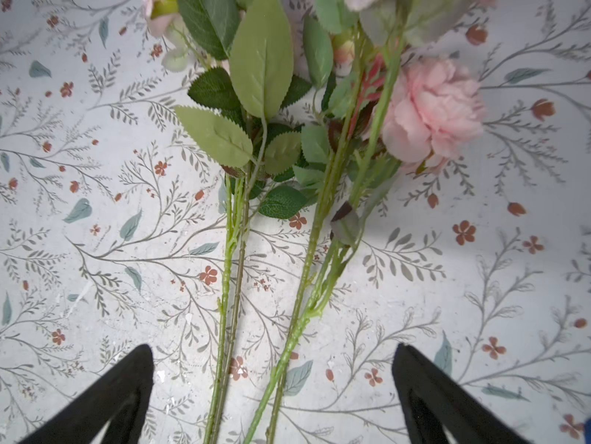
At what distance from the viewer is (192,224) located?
0.221 metres

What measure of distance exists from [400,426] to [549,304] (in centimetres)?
13.4

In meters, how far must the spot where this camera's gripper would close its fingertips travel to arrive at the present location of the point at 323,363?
0.123

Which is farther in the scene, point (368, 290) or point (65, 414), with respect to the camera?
point (368, 290)

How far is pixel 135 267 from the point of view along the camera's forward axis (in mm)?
223

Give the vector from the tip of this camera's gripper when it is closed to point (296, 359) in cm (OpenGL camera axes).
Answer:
(0.7, -5.5, -10.8)

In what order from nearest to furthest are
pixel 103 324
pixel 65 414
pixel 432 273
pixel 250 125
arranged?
pixel 65 414 → pixel 250 125 → pixel 432 273 → pixel 103 324

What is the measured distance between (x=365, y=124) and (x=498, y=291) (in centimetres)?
15.2

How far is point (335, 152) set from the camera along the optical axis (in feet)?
0.665

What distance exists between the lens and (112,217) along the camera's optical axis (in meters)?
0.229

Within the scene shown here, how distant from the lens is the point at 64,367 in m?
0.222

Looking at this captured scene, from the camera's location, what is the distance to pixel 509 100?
8.08 inches

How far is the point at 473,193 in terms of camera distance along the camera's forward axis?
0.664 ft

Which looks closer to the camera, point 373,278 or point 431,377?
point 431,377

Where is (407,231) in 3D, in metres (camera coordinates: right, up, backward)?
(0.088, -0.007, -0.204)

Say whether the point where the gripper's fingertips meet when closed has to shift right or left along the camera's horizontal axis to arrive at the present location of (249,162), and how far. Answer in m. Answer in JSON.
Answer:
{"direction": "left", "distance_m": 0.029}

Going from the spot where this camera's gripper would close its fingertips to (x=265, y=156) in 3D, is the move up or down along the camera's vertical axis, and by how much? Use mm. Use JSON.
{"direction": "up", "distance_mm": 96}

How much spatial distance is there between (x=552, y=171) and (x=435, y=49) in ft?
0.408

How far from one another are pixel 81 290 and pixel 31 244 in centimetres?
7.5

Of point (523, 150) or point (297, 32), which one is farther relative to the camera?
point (297, 32)

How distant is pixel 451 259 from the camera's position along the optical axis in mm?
200

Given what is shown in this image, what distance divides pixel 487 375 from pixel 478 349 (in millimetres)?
17

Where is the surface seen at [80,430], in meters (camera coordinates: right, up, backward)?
(-0.053, -0.048, -0.058)

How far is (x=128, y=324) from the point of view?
219mm

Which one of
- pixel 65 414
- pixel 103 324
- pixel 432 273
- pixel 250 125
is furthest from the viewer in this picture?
pixel 103 324

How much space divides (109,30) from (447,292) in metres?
0.396

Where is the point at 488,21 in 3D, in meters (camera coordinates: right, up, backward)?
(0.156, 0.152, -0.212)
